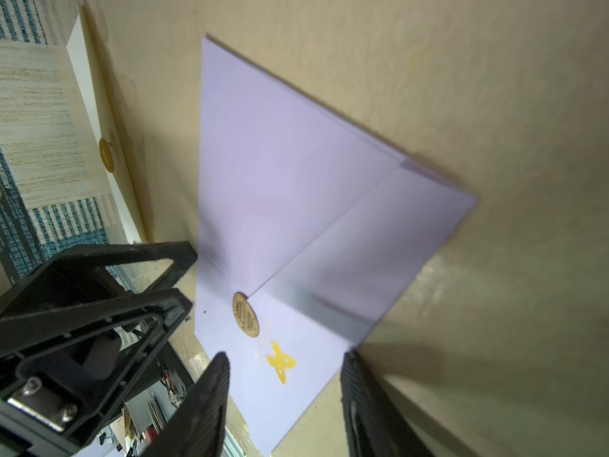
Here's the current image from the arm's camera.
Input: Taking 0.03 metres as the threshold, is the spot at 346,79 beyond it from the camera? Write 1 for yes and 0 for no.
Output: 1
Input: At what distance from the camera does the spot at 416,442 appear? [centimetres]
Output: About 6.2 centimetres from the camera.
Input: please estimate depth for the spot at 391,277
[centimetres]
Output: Roughly 7.6 centimetres.
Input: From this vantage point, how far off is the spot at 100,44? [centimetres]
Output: Approximately 19.1 centimetres.
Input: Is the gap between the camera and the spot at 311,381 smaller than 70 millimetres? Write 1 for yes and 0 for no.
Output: 0
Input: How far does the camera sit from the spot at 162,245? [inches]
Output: Roughly 6.4 inches from the viewpoint.
